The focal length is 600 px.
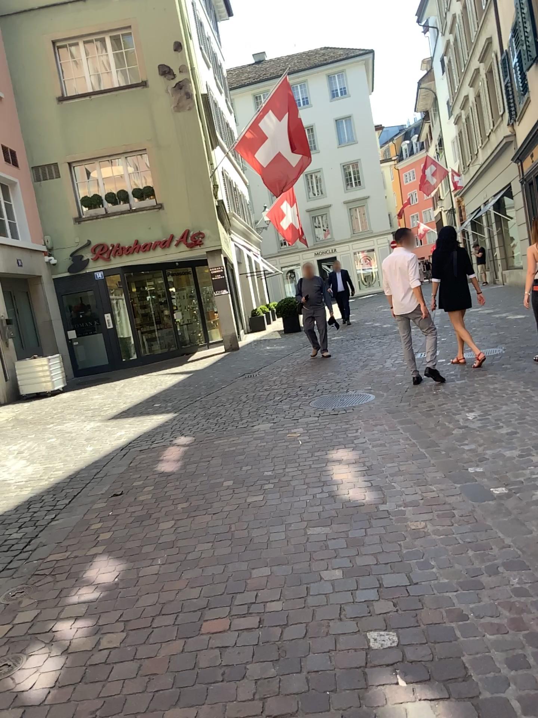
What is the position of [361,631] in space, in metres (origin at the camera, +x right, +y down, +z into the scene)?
(0.35, 1.05, 2.29)

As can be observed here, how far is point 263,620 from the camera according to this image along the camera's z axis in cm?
248

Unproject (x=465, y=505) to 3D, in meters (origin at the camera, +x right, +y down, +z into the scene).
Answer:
(1.08, 0.82, 3.31)

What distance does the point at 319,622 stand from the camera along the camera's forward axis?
239cm

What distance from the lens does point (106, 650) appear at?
2.45m

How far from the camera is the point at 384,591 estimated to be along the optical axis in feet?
8.36

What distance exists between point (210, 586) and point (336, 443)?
85.7 inches

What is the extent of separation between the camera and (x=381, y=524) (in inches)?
127

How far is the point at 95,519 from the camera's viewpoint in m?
4.10

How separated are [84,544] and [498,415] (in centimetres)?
328

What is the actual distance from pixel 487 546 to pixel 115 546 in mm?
2084

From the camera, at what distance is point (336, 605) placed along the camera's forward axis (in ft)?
8.20

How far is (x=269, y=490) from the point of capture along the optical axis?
402 centimetres

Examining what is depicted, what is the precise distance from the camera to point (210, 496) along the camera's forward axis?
4129mm

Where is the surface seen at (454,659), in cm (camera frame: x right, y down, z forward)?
(63, 104, 206)

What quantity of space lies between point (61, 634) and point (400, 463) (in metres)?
2.41
